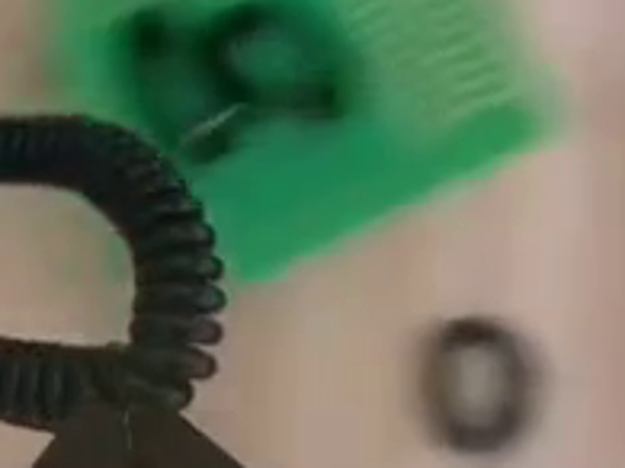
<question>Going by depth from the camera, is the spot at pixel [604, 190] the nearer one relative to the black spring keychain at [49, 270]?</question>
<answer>No</answer>
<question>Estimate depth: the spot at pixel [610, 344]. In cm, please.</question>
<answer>About 46.3 cm</answer>
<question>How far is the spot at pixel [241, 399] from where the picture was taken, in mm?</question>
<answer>About 373 mm</answer>
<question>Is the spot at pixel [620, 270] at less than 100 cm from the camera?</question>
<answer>Yes</answer>
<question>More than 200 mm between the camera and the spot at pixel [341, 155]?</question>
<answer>Yes</answer>
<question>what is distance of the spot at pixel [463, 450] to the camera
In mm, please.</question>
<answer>About 417 mm</answer>
